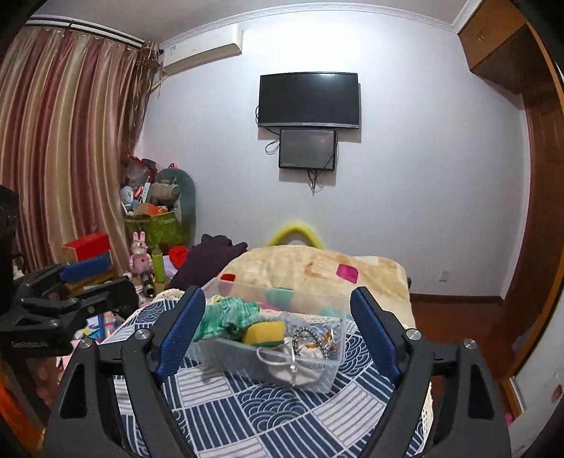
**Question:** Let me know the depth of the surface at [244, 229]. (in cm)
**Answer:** Estimated at 176.2 centimeters.

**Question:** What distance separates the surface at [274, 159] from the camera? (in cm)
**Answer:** About 156.5 centimeters from the camera.

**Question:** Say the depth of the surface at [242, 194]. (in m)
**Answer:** Somewhere near 1.694 meters.

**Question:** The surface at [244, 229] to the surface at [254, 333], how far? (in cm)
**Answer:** ~154.9 centimeters

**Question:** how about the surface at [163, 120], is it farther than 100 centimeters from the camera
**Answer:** yes

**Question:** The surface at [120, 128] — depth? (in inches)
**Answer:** Around 57.0 inches.

